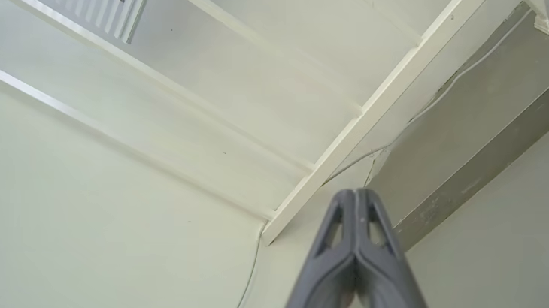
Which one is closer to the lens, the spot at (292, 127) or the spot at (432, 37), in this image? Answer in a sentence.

In this photo, of the spot at (292, 127) and the spot at (432, 37), the one closer to the camera is the spot at (432, 37).

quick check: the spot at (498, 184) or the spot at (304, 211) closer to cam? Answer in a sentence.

In this photo, of the spot at (498, 184) and the spot at (304, 211), the one closer to the camera is the spot at (498, 184).

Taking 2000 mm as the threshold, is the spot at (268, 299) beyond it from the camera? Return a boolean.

false

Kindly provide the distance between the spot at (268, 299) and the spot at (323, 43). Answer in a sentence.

Taking depth into account, the spot at (268, 299) and the spot at (323, 43) are 688 mm apart.

